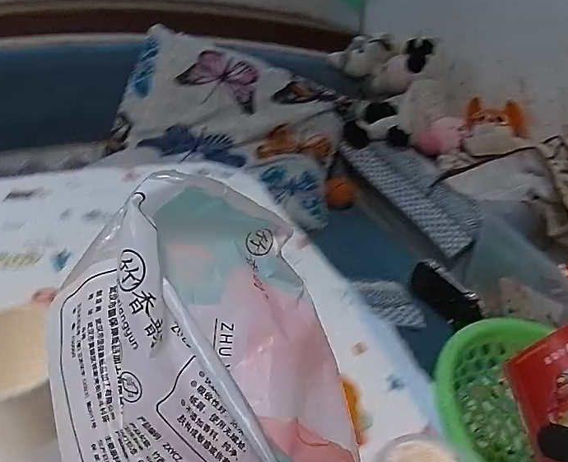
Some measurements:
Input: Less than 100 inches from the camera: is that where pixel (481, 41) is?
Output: yes
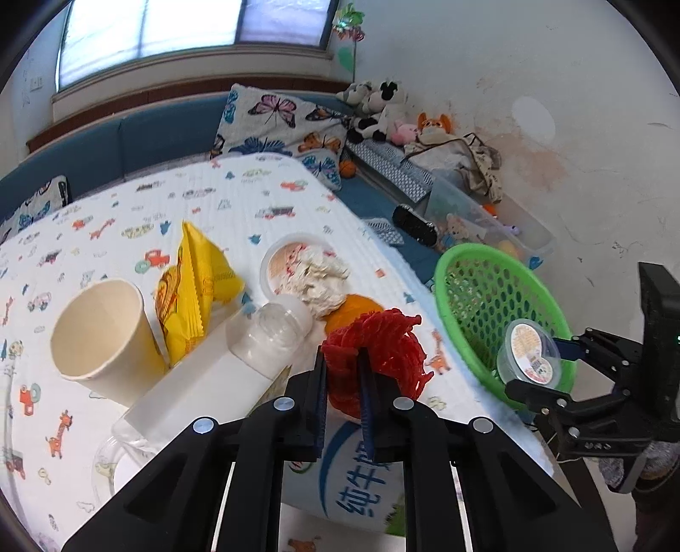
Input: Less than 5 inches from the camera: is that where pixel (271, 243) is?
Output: no
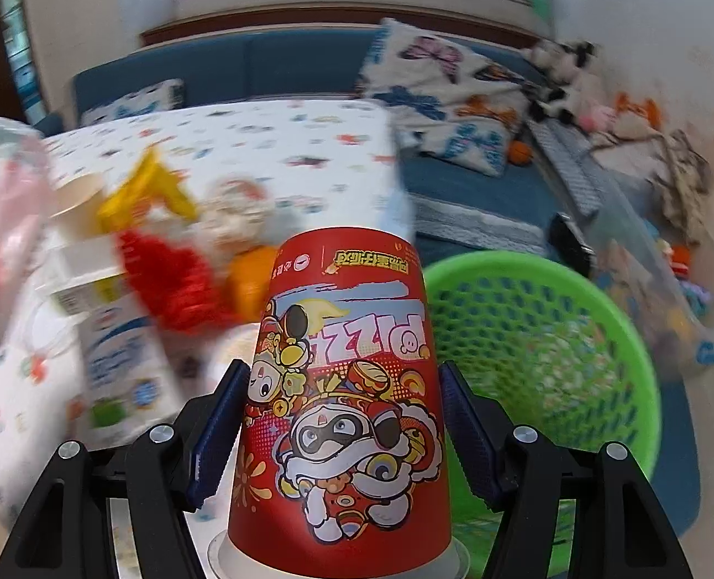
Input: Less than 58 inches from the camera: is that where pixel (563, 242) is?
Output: yes
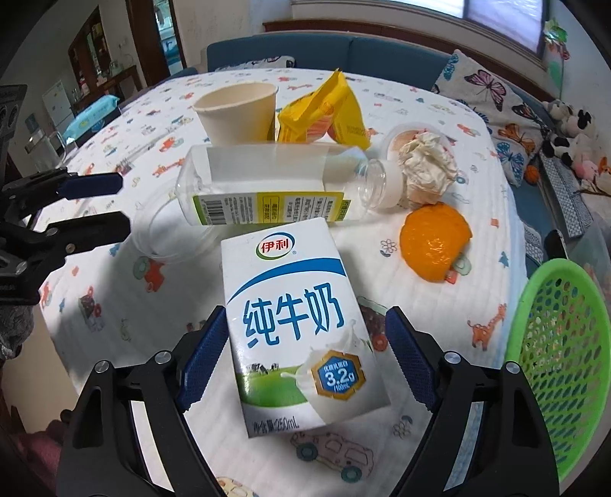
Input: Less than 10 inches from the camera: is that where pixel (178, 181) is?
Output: yes
